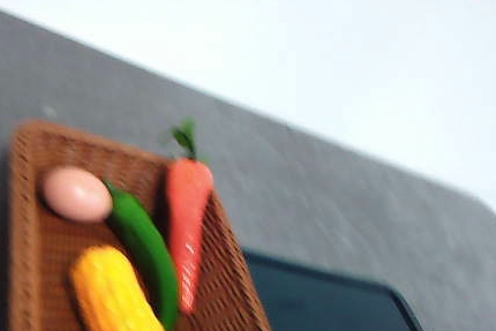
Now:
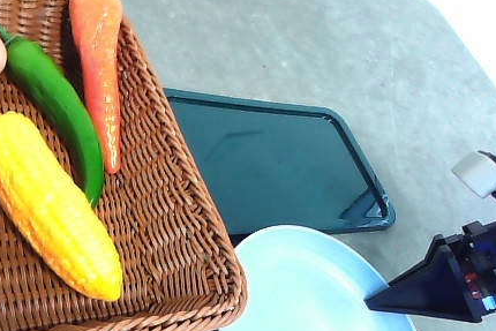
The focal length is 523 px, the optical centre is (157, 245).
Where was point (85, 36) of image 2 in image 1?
[178, 197]
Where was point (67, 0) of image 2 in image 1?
[164, 167]
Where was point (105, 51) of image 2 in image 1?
[193, 210]
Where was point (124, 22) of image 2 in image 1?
[212, 190]
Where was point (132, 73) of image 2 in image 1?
[213, 231]
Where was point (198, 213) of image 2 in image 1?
out of view
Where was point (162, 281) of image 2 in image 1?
out of view
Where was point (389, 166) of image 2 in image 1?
out of view
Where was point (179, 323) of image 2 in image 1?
out of view
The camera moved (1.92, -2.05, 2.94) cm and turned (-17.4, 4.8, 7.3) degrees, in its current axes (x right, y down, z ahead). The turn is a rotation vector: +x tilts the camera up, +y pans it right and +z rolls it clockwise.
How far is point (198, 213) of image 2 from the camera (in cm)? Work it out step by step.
Same point in image 1: out of view, so can't triangulate
Estimated depth: about 36.3 cm
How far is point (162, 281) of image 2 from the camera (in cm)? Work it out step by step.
Same point in image 1: out of view, so can't triangulate
Estimated depth: about 37.0 cm
